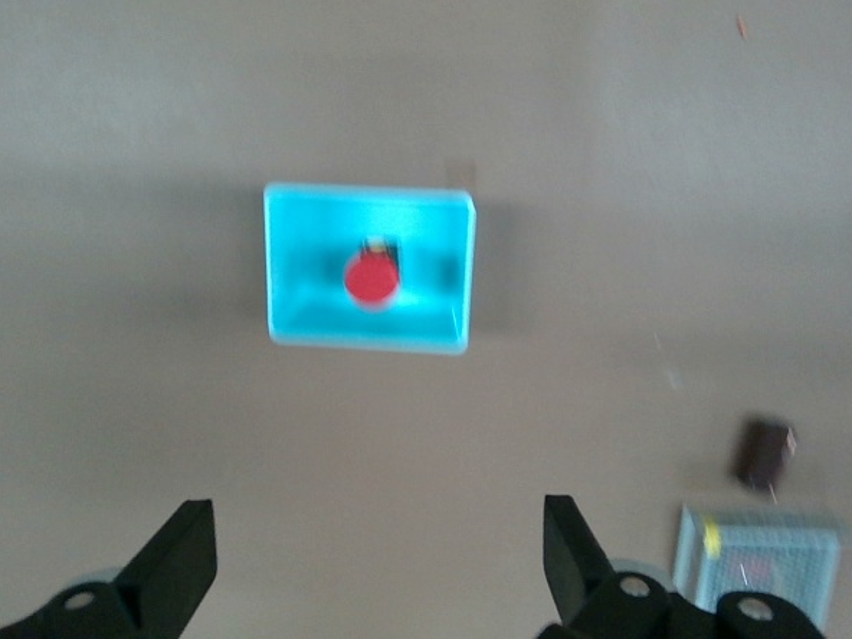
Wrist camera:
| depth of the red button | 38.5 cm |
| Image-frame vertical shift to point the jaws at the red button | Up |
